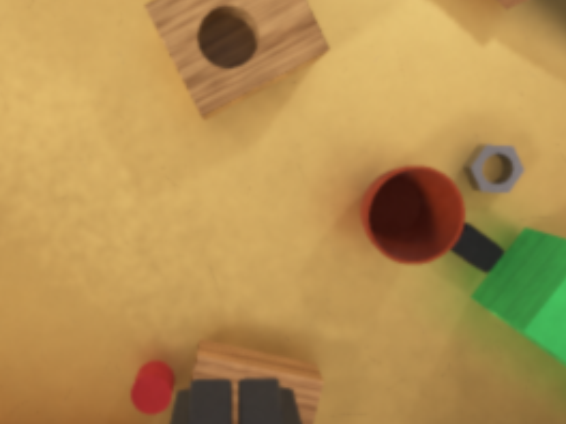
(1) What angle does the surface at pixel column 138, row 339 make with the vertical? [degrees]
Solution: 90 deg
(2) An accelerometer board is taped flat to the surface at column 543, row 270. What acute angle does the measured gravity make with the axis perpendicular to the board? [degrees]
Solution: 90 deg
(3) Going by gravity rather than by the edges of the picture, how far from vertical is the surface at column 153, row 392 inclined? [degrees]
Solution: 90 deg
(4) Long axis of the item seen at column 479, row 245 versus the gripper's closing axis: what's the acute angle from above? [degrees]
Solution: 36 deg
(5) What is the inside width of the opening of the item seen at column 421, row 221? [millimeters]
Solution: 46 millimeters
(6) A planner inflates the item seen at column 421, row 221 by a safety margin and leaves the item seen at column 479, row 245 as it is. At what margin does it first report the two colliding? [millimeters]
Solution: 7 millimeters
